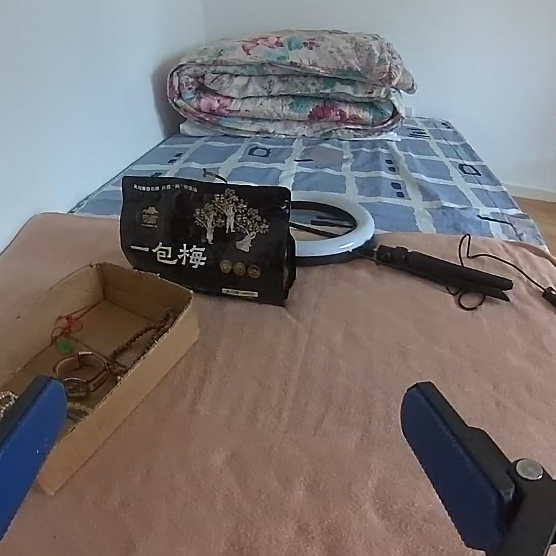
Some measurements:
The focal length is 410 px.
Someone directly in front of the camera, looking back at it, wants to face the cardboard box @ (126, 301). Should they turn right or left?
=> right
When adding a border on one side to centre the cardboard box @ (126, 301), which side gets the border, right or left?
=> left
